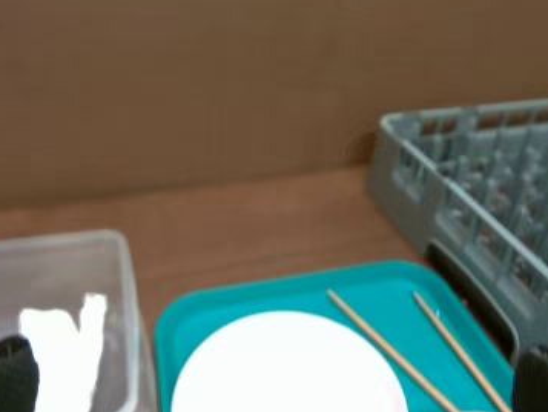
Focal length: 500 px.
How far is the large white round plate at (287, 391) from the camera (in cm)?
41.1
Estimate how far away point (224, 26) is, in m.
0.576
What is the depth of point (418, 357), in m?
0.465
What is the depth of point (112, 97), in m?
0.580
